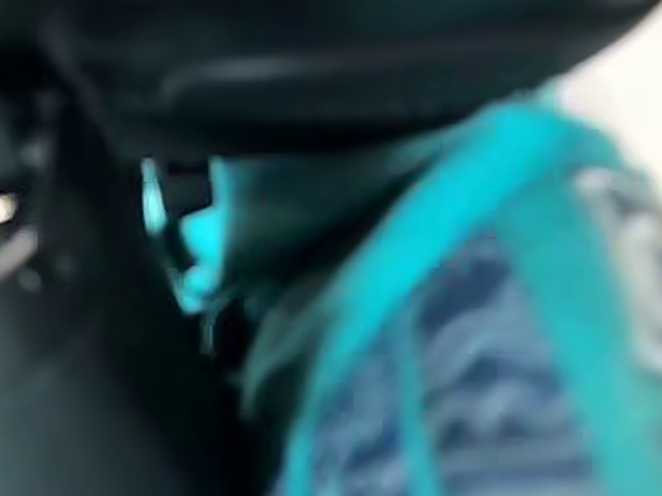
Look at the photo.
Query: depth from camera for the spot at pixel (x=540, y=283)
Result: 2.7 in
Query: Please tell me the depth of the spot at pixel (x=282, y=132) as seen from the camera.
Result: 2.4 in
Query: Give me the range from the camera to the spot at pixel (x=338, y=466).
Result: 2.6 in
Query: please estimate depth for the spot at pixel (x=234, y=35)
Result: 2.0 in
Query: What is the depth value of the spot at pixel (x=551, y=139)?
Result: 3.4 in
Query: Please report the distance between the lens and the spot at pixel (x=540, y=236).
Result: 2.9 in
